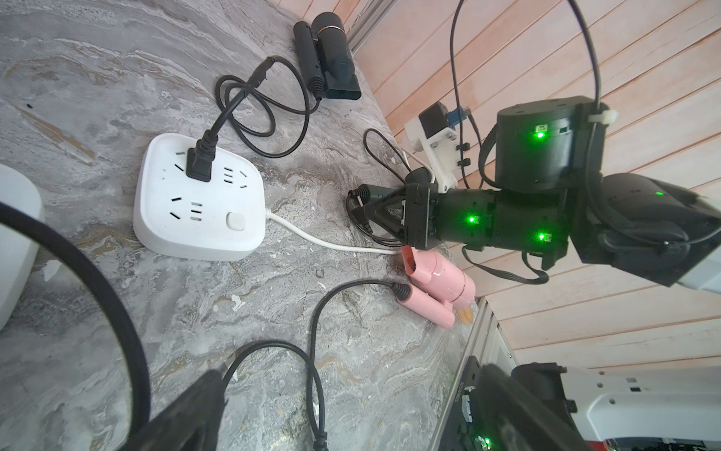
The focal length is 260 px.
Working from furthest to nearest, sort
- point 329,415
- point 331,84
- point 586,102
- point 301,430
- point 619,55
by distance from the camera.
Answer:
1. point 619,55
2. point 331,84
3. point 329,415
4. point 301,430
5. point 586,102

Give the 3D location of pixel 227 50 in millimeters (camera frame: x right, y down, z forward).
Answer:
(-176, -215, 341)

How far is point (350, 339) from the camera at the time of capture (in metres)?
0.304

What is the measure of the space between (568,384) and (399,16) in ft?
2.466

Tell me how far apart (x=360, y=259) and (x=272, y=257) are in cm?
14.0

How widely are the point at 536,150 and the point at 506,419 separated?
7.57 inches

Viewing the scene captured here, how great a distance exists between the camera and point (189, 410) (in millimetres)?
72

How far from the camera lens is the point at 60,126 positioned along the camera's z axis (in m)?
0.185

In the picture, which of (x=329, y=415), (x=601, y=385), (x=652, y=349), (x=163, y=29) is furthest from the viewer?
(x=652, y=349)

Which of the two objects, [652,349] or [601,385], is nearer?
[601,385]

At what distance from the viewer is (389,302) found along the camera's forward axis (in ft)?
1.258

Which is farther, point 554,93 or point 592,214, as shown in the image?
point 554,93

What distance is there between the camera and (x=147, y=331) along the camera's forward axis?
0.577 ft

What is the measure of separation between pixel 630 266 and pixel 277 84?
1.452ft

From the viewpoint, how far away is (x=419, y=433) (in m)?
0.326

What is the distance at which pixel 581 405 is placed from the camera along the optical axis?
0.322 metres

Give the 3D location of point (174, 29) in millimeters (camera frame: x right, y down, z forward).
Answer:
(-211, -208, 292)

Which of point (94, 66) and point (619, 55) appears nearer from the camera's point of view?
point (94, 66)

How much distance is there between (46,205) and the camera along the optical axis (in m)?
0.163

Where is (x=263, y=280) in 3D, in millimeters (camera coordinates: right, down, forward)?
(-96, 51, 253)

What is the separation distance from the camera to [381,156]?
0.550 meters

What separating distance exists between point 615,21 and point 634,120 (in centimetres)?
16.3
